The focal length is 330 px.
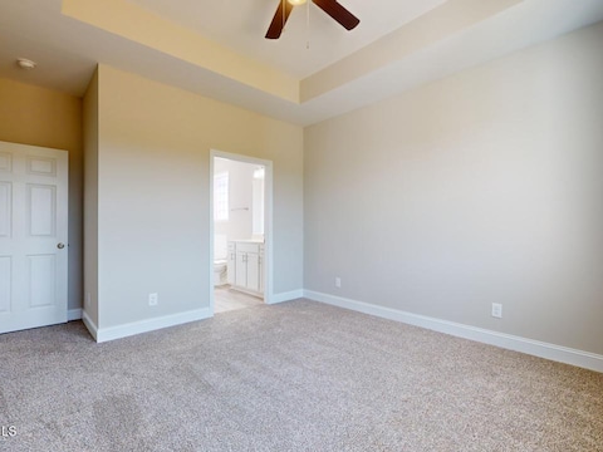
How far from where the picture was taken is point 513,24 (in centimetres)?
238

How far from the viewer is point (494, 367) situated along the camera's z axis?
2.45 metres

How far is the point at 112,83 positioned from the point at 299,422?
11.1 feet

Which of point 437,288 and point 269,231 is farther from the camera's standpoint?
point 269,231

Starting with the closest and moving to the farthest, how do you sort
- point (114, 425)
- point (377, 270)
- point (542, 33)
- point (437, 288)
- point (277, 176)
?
point (114, 425) → point (542, 33) → point (437, 288) → point (377, 270) → point (277, 176)

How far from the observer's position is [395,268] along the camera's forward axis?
3741 mm

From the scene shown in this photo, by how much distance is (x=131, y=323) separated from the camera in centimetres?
337

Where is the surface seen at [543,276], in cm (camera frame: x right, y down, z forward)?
(201, 42, 259)

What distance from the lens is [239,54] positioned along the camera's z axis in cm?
345

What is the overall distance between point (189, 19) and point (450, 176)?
2.82m

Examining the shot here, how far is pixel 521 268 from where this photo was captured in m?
2.72

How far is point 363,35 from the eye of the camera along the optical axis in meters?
3.04

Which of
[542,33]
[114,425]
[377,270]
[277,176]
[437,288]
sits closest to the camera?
[114,425]

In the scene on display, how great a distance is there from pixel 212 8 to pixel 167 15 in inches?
17.0

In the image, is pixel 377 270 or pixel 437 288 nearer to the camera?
pixel 437 288

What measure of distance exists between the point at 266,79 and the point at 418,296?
116 inches

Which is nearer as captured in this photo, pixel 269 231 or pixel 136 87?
pixel 136 87

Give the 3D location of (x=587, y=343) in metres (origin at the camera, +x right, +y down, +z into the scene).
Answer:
(2.20, 0.90, 2.37)

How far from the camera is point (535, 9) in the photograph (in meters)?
2.21

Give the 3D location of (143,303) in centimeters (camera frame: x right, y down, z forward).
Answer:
(-161, 80, 348)

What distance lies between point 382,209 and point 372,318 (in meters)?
1.31

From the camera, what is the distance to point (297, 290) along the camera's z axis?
4904 mm

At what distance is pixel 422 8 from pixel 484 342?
118 inches
